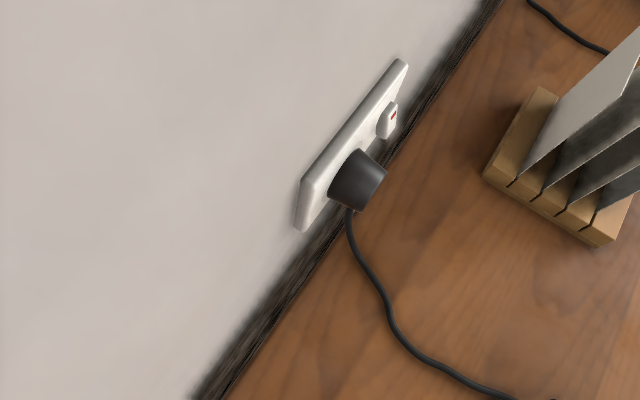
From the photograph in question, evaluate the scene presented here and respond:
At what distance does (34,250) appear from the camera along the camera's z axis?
80 mm

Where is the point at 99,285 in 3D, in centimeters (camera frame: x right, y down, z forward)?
(-5.3, 2.0, 11.0)

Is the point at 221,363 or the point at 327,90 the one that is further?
the point at 221,363

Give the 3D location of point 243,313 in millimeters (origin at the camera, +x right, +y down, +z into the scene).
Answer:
(-57, 84, 341)

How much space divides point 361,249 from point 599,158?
221 mm

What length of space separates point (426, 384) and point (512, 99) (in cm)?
29.5

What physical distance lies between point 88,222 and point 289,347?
285mm

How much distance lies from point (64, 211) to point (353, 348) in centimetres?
30.7

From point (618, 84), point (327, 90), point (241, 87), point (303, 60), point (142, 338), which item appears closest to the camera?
point (241, 87)

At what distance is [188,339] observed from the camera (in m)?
0.229

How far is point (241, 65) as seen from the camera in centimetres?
10.8

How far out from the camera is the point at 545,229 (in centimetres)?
41.6

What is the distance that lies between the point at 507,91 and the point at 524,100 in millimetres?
19

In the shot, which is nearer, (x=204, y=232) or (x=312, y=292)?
(x=204, y=232)

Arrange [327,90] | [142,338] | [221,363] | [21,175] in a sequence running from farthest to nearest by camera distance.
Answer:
[221,363]
[327,90]
[142,338]
[21,175]

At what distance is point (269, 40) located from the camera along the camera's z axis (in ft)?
0.370

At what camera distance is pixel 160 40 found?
0.252ft

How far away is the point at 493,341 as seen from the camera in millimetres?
371

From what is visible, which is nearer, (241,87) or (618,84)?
(241,87)

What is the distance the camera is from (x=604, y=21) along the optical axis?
1.739 feet

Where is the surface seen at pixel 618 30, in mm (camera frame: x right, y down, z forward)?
(343, -194, 527)

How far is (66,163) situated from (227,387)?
58.6 centimetres

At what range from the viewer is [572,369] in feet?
1.210
